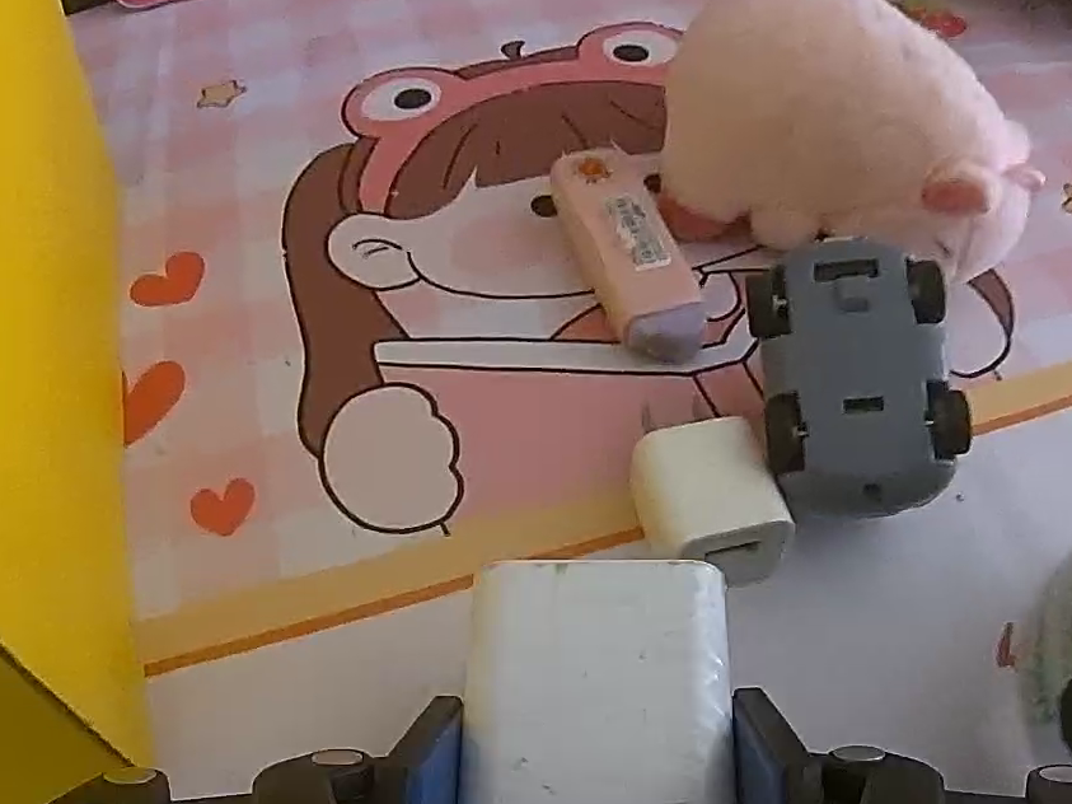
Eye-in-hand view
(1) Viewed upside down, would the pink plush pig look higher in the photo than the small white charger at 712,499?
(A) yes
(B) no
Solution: B
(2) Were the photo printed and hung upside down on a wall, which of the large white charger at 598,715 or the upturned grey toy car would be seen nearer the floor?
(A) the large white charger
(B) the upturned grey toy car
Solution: B
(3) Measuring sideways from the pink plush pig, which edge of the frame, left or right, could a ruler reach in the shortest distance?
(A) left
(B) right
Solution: B
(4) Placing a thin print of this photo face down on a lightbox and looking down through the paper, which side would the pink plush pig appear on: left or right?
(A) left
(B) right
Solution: A
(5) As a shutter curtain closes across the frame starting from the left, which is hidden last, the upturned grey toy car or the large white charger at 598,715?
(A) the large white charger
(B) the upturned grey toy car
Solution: B
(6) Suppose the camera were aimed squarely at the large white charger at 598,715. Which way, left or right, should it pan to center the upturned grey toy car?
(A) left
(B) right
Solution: B
